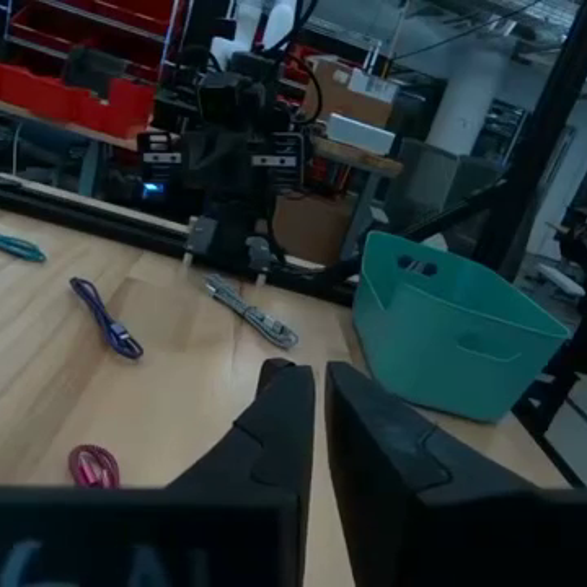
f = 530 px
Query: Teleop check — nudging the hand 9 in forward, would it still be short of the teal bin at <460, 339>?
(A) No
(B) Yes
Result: B
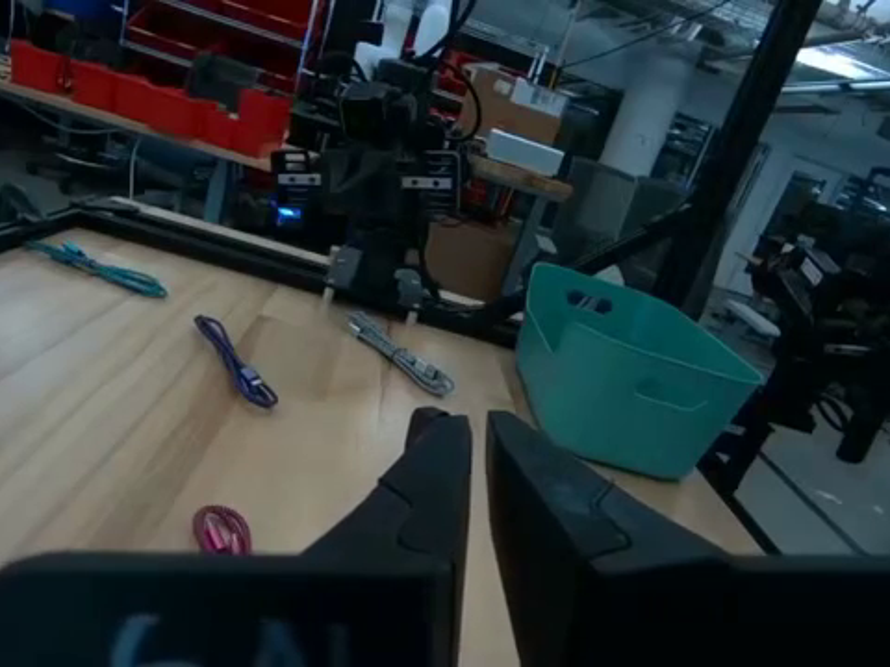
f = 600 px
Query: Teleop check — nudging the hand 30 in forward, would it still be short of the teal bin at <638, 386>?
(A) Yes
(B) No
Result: B
